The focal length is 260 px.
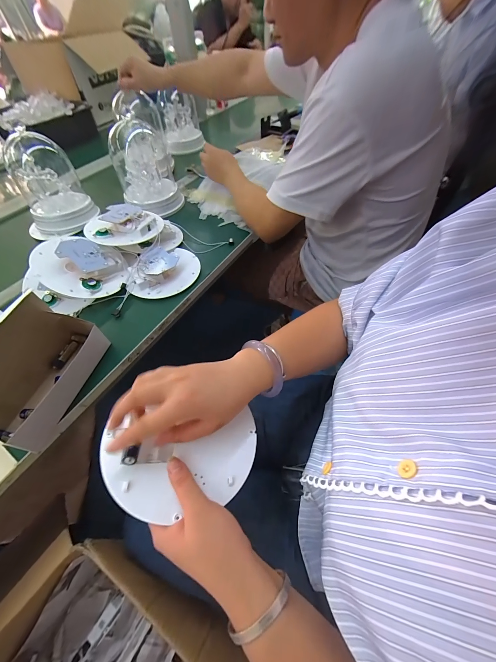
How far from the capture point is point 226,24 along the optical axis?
1.501m

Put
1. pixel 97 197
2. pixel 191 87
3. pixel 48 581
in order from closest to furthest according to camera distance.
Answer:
pixel 48 581
pixel 191 87
pixel 97 197

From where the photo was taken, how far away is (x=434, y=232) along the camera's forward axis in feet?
0.663

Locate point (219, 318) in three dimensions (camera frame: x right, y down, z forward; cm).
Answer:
(-12.2, -5.3, 108.4)

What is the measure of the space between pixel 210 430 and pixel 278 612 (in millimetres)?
141

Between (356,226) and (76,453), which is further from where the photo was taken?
(76,453)

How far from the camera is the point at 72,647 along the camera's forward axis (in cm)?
42.9

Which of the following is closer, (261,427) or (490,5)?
(261,427)

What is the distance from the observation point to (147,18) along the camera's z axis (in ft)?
4.093

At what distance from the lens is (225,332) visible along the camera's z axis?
1120 millimetres

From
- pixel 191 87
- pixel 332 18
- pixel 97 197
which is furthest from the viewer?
pixel 97 197

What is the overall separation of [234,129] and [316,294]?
1769 mm

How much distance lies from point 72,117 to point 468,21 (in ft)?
4.089

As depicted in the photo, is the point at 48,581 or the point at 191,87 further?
the point at 191,87

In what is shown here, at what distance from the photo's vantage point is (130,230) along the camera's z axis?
49.0 centimetres

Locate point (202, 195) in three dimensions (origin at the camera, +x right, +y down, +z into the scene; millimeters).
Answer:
(-125, -370, 697)

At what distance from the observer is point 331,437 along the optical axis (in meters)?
0.247

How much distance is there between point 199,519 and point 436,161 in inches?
24.70

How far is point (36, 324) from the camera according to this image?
0.387 metres

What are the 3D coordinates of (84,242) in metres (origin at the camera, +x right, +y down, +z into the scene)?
(-0.298, -0.161, 0.466)

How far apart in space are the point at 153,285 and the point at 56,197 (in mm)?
374

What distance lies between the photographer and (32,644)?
0.401m

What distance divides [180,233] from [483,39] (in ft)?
3.298
